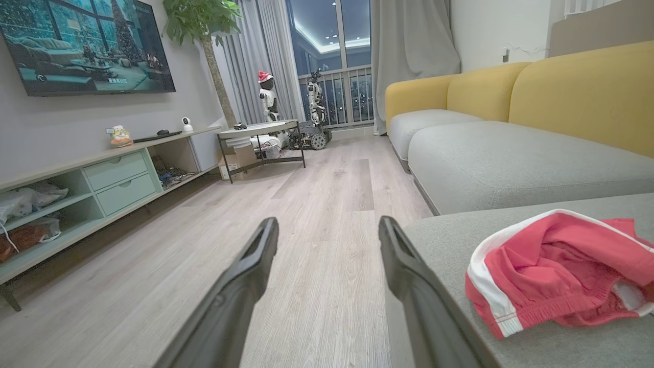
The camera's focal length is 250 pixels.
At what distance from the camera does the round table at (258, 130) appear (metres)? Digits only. 2.15
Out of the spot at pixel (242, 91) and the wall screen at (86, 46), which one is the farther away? spot at pixel (242, 91)
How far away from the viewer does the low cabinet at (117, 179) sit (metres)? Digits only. 1.46
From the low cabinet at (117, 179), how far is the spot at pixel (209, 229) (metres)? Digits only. 0.62
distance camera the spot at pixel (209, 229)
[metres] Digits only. 1.46
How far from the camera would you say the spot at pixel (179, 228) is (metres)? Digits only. 1.54
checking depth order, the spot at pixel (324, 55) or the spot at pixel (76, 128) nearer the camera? spot at pixel (76, 128)
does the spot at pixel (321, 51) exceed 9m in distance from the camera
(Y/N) N
